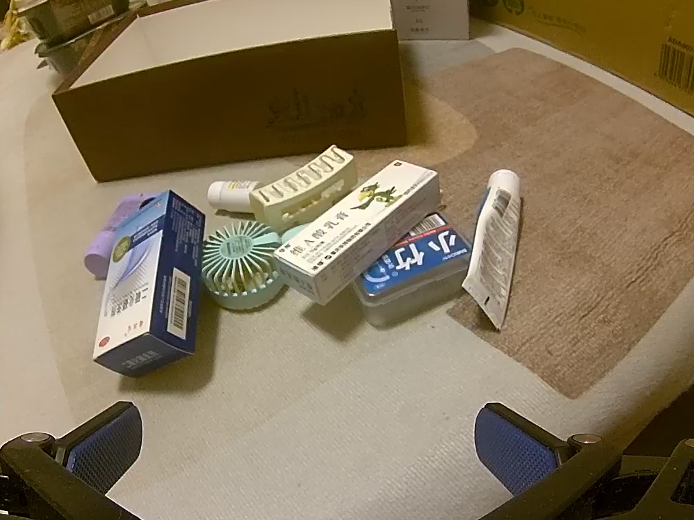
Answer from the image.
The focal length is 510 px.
Question: Which thirds line could the mint handheld fan at pixel x=241, y=260 reach without crossing the centre of the frame: left or right?
Answer: Left

Question: If the mint handheld fan at pixel x=241, y=260 is towed to the left on screen, is it being pulled toward the white tube at pixel x=495, y=243?
Answer: No

